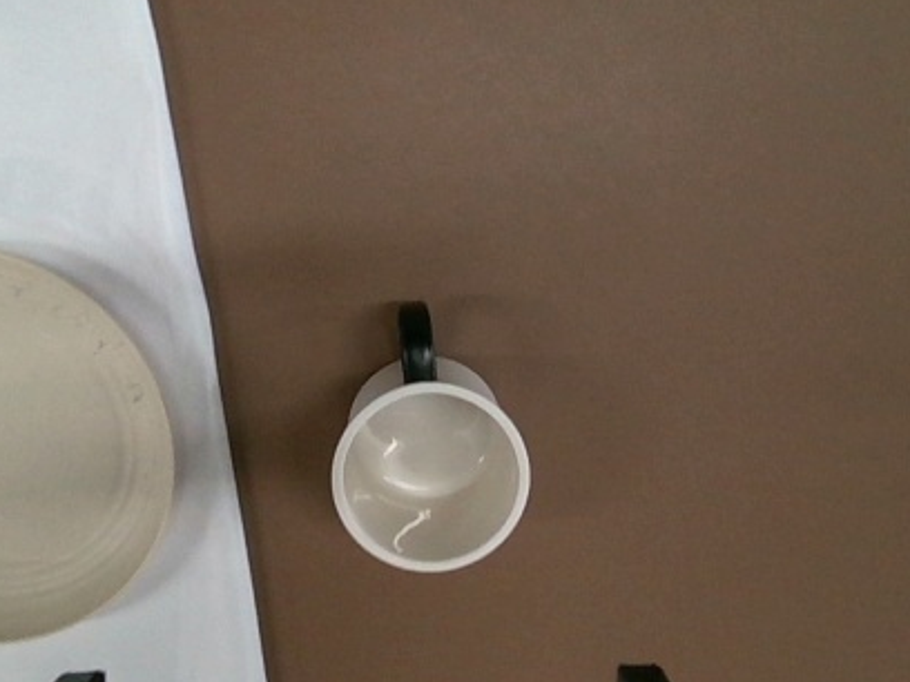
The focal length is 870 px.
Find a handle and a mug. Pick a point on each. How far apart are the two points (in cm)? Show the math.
Handle: at (418, 337), depth ≈ 43.3 cm
Mug: at (431, 460), depth ≈ 48.6 cm
Difference across the image ≈ 6.7 cm
Depth difference = 48.6 - 43.3 = 5.3 cm
Distance = √(difference across the image² + depth difference²) = √(6.7² + 5.3²) = 8.5 cm
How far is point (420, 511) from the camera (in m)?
0.488
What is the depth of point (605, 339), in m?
0.479
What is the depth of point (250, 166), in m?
0.456
